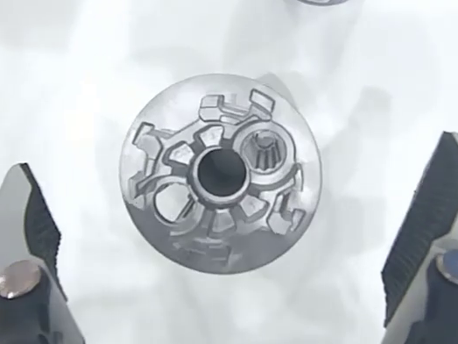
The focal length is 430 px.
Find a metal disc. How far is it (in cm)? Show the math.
Pixel: (221, 163)
Edges: (120, 174), (320, 174)
Size in the image = 320 - 120 = 200 px
Real size ~ 5.8 cm
Depth = focal length * real size / size in the image = 430 * 5.8 / 200 = 12.5 cm
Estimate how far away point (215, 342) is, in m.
0.183
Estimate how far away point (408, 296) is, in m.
0.082
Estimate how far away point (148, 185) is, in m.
0.124
